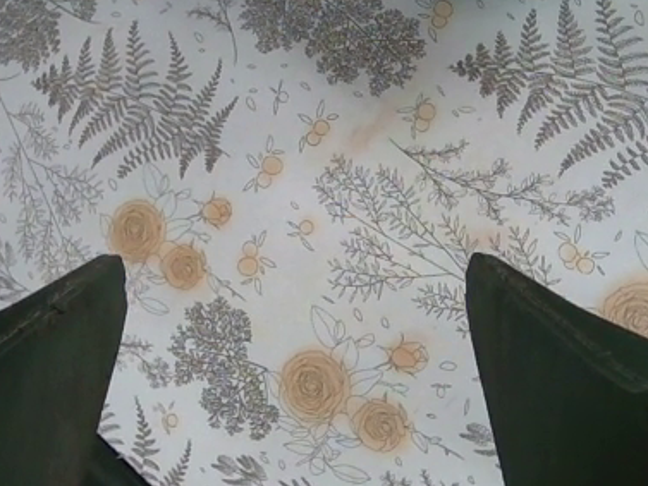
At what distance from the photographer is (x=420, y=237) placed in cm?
37.0

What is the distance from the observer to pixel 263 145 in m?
0.400

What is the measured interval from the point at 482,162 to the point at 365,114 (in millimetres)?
71

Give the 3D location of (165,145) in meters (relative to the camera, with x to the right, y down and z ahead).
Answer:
(-0.100, -0.062, 0.420)

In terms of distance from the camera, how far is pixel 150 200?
1.380 ft

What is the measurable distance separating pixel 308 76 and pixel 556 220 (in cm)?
16.1

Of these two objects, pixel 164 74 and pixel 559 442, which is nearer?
pixel 559 442

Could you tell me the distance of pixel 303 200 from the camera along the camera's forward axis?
391 mm

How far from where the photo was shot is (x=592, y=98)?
34.8cm

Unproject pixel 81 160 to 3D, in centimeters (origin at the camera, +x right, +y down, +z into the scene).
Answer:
(-16.0, -5.5, 43.8)

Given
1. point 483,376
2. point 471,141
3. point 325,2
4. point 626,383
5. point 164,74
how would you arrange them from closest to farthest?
point 626,383
point 483,376
point 471,141
point 325,2
point 164,74

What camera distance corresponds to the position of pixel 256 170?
40.1cm

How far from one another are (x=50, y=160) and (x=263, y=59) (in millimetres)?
164

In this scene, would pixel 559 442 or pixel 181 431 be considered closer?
pixel 559 442

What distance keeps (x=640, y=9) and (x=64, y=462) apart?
347 mm

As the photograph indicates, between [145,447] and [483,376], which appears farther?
[145,447]

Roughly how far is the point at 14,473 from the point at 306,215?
301mm

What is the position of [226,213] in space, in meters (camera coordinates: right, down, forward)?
(-0.059, -0.018, 0.405)

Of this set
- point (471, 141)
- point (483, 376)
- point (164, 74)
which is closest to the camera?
point (483, 376)

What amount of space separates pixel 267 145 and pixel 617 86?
194 mm

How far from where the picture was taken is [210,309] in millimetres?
403

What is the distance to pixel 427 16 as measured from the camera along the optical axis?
376mm

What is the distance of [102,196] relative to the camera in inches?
16.99
